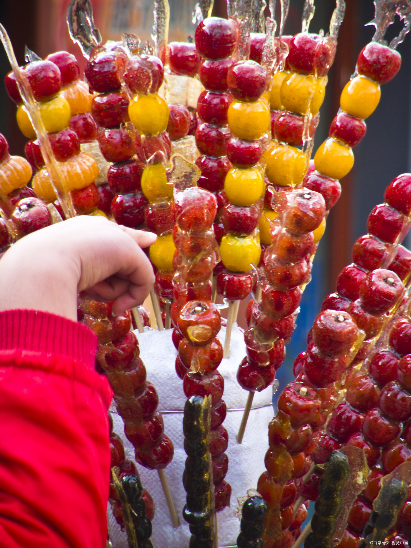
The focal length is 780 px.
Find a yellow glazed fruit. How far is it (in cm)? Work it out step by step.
Position in the image: (48, 115)
Endpoints: (18, 125), (69, 109)
Apparent span = sqrt((69 - 18)**2 + (125 - 109)**2) = 53 px
Real span ~ 3.4 cm
Depth = focal length * real span / apparent span = 780 * 3.4 / 53 = 50.0 cm
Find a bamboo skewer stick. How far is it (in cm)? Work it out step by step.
Position in the image: (168, 498)
Endpoints: (160, 469), (176, 528)
Apparent span = sqrt((176 - 160)**2 + (528 - 469)**2) = 61 px
Real span ~ 3.9 cm
Depth = focal length * real span / apparent span = 780 * 3.9 / 61 = 49.9 cm
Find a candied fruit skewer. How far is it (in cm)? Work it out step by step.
Position in the image: (199, 309)
Endpoints: (182, 158), (218, 509)
Apparent span = sqrt((218 - 182)**2 + (509 - 158)**2) = 353 px
Real span ~ 21.0 cm
Depth = focal length * real span / apparent span = 780 * 21.0 / 353 = 46.4 cm
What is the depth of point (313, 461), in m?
0.517
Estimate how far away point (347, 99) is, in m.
0.512
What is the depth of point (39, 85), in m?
0.488
